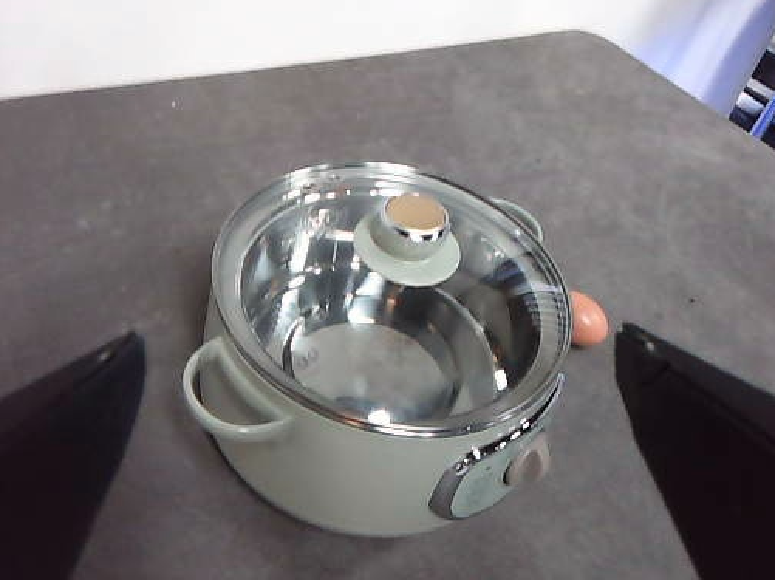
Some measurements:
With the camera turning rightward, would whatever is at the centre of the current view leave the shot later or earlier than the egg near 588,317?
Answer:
earlier
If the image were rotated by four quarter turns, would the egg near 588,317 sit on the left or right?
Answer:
right
